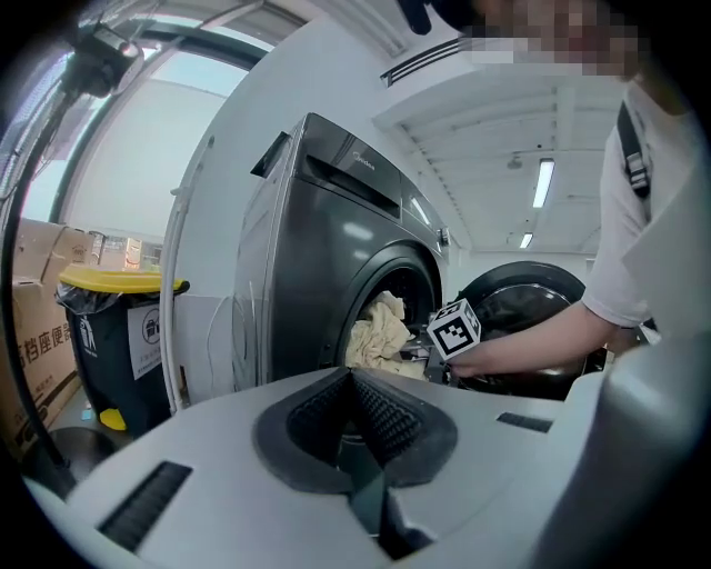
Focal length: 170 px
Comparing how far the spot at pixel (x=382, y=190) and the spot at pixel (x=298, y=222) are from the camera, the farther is the spot at pixel (x=382, y=190).
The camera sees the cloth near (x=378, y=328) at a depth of 31.3 centimeters.
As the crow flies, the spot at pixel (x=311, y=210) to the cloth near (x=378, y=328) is 23.3 centimeters.
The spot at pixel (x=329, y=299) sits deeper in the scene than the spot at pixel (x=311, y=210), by 3.0 centimeters.
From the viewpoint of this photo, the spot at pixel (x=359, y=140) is 22.8 centimeters away.
